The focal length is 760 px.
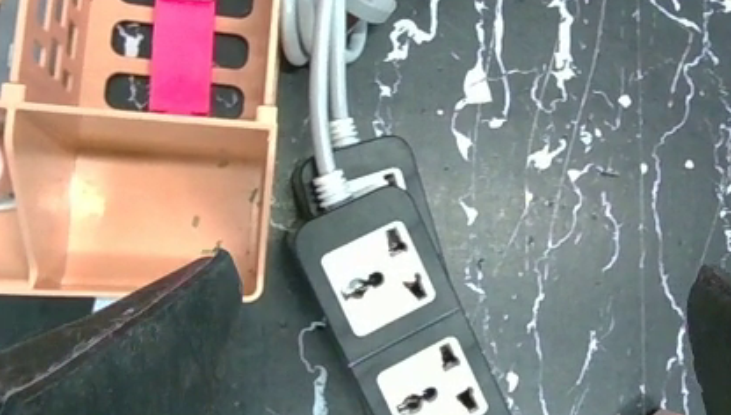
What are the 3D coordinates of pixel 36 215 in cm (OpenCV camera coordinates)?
(-11.7, 0.3, 29.2)

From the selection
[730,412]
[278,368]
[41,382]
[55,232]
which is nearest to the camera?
[41,382]

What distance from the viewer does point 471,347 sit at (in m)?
0.30

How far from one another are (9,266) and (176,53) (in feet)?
0.36

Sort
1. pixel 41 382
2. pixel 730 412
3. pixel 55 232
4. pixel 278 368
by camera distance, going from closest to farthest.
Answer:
pixel 41 382
pixel 730 412
pixel 55 232
pixel 278 368

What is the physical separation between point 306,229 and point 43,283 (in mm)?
106

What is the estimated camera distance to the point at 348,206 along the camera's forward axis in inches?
11.32

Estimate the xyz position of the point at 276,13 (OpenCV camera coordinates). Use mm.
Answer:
(-30, -68, 271)

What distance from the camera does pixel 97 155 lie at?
0.34m

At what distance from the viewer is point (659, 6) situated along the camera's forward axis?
0.39 m

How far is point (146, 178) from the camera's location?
345mm

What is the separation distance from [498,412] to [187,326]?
7.68 inches

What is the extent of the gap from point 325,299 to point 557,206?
0.14 meters

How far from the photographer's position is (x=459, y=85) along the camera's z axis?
36.9 cm

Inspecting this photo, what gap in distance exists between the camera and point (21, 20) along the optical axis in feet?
0.85

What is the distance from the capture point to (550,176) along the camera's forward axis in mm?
372

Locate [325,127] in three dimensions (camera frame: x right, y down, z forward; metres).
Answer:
(-0.015, -0.032, 0.303)

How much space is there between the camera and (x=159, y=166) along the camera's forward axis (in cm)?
34.6

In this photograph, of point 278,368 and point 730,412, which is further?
point 278,368

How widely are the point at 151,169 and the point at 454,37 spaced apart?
0.15 m

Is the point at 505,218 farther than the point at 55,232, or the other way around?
the point at 505,218

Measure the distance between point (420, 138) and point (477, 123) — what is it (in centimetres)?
2.9

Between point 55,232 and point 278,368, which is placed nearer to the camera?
point 55,232
